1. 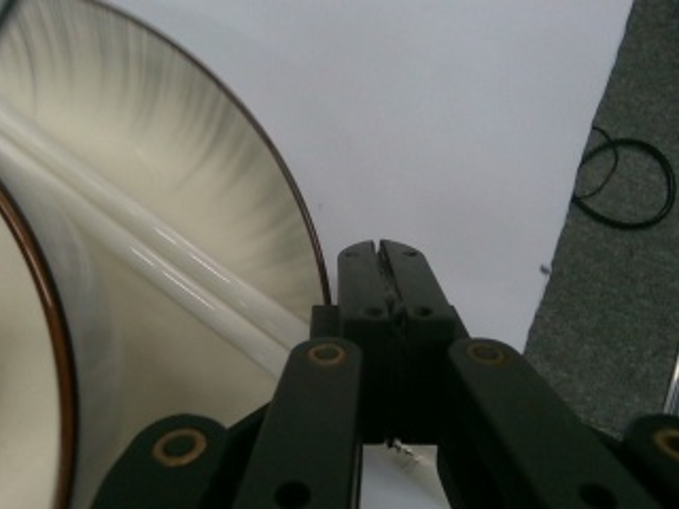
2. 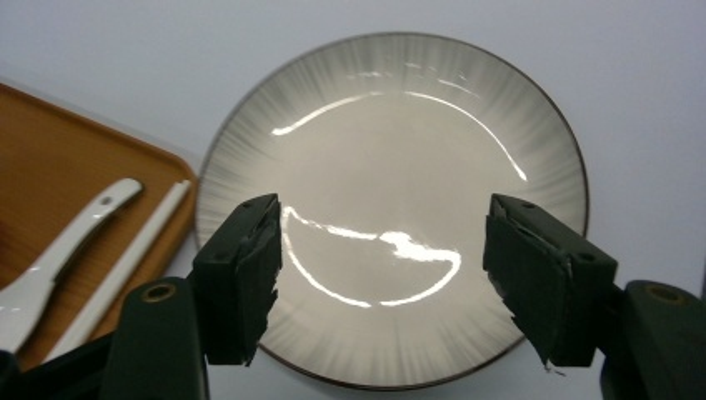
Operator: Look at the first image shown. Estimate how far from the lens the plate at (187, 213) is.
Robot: 129mm from the camera.
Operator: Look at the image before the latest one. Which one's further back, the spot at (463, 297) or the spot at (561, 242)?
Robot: The spot at (561, 242), it's more distant.
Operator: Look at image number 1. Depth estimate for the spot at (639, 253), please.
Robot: It's 857mm away.
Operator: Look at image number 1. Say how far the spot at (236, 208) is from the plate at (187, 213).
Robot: Roughly 15mm.
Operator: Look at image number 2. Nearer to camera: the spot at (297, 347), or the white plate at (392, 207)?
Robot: The spot at (297, 347) is the nearer one.
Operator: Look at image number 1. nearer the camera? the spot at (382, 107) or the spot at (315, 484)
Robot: Should be the spot at (315, 484).
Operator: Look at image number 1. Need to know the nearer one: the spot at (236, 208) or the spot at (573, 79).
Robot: The spot at (236, 208) sits closer.
